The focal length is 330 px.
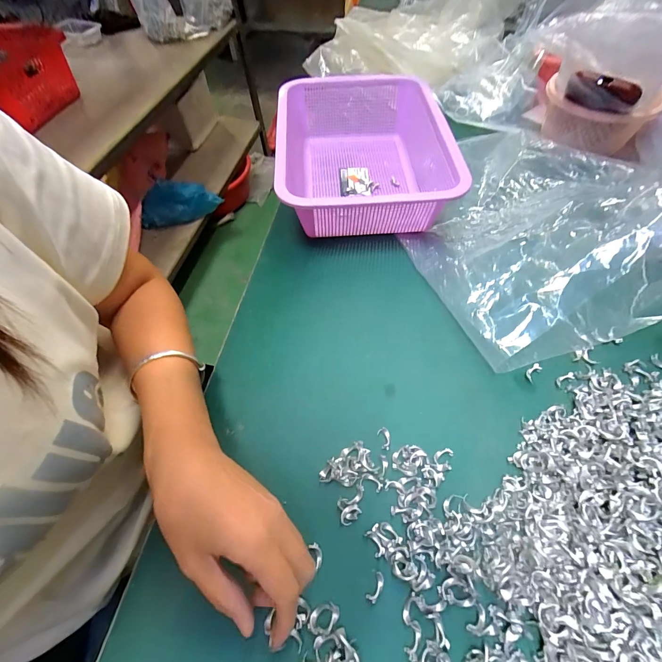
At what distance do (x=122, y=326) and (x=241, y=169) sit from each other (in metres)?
1.370

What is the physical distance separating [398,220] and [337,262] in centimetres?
9.0

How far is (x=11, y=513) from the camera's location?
171mm

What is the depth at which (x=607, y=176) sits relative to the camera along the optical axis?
38.1cm

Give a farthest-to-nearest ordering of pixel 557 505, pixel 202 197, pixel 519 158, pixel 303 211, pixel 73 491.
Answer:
pixel 202 197 > pixel 519 158 > pixel 303 211 > pixel 557 505 > pixel 73 491

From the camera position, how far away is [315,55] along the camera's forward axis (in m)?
0.577

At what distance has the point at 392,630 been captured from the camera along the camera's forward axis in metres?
0.228

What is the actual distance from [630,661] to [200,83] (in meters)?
1.861

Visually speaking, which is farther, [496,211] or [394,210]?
[496,211]

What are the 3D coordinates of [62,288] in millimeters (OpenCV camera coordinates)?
(-171, -27, 209)

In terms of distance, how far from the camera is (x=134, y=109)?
1197mm

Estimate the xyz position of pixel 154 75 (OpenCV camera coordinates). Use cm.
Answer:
(-59.8, -86.7, 111.8)

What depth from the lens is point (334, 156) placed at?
0.527 meters

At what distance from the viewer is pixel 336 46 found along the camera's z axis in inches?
23.30

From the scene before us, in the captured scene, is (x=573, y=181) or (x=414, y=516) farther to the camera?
(x=573, y=181)

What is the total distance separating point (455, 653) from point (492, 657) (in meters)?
0.025

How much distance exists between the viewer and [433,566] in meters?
0.246

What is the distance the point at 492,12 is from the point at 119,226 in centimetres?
84.7

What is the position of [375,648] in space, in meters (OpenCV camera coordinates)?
(0.030, 0.215, 0.223)

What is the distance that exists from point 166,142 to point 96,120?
0.251m

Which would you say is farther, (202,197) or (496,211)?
(202,197)

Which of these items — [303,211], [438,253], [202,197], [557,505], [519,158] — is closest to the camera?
[557,505]

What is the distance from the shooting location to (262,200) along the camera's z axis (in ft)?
4.884
